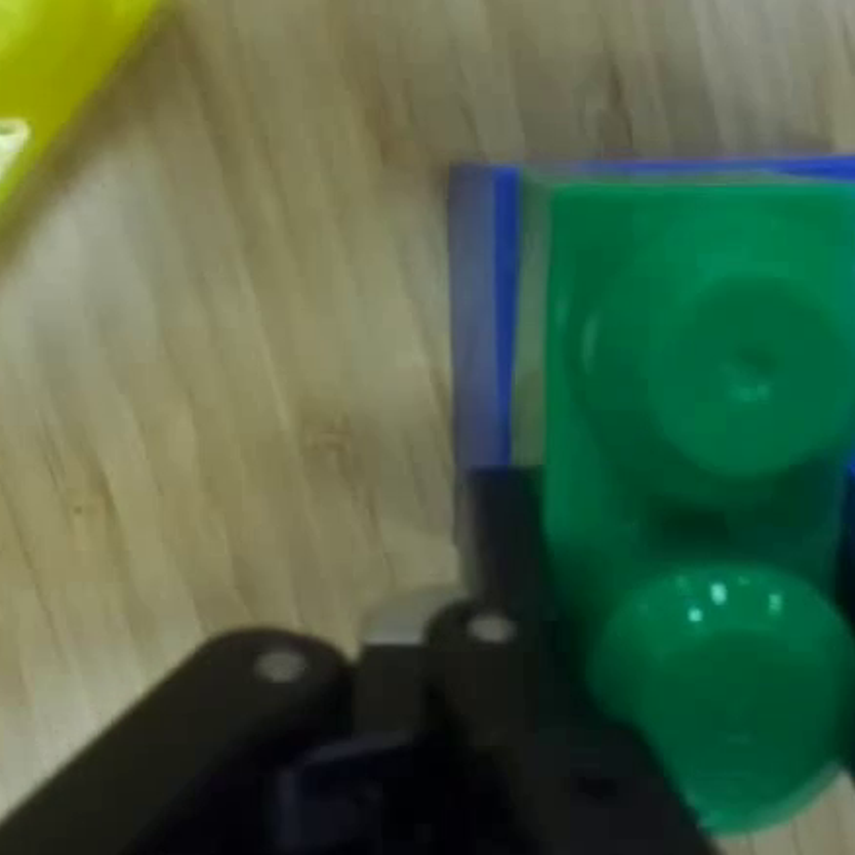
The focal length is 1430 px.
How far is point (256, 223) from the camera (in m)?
0.219
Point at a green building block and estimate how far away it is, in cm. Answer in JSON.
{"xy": [727, 356], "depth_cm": 12.6}
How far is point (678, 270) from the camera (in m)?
0.127
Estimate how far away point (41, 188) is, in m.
0.214
